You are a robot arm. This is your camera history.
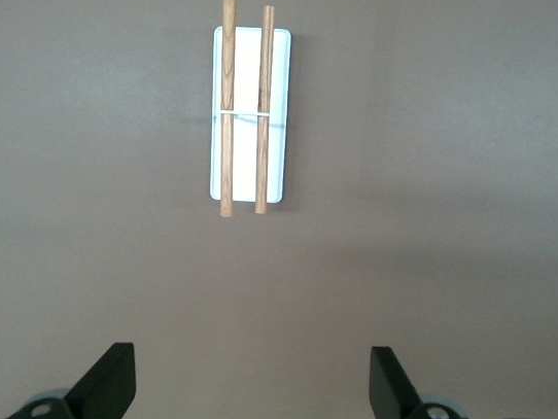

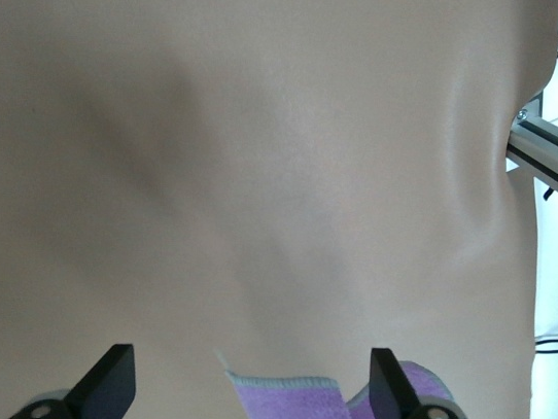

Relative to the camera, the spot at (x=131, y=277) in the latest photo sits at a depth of 44.7 cm.
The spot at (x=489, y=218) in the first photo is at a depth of 59.5 cm.
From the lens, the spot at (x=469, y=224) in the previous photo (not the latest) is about 59.8 cm away.
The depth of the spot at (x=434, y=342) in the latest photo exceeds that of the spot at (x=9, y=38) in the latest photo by 33.8 cm.
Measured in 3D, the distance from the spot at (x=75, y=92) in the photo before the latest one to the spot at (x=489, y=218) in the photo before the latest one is 63.6 cm.
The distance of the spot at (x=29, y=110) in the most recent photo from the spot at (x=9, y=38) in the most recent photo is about 5.6 cm.
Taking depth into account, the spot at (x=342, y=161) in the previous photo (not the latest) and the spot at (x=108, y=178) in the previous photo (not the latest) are 34.8 cm apart.
